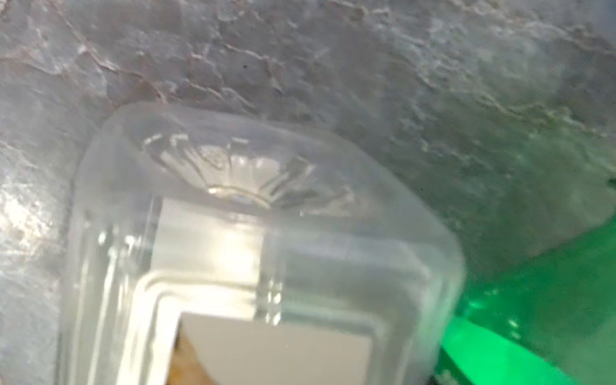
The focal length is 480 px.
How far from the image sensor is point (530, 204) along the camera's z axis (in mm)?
149

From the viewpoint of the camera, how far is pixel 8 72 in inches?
4.12

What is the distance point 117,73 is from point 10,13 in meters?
0.030

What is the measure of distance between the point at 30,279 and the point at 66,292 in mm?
11

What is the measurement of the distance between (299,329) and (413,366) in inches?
1.06

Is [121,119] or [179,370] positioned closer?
[179,370]

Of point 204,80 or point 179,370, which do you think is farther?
point 204,80

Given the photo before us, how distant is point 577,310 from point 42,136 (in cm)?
11.9

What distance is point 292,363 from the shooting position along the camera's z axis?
71 mm

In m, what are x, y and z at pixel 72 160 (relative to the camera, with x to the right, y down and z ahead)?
(-0.060, -0.007, 0.115)

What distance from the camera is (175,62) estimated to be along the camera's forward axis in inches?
4.53

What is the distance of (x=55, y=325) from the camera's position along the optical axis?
12.6cm

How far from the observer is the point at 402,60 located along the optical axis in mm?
129

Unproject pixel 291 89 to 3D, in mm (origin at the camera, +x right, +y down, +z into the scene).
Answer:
(-4, -25, 125)

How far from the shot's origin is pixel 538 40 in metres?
0.136

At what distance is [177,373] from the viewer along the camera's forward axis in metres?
0.067

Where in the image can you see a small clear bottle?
(238, 320)

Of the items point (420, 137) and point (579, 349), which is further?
point (420, 137)
